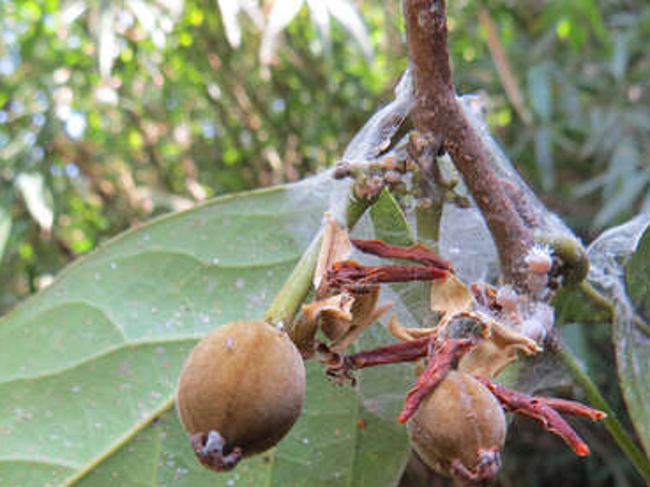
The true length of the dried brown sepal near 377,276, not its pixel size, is 1.3 cm.
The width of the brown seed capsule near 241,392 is 1.2 cm.
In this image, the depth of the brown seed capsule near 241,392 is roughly 11.0 cm.
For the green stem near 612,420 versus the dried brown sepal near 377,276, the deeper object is the green stem.
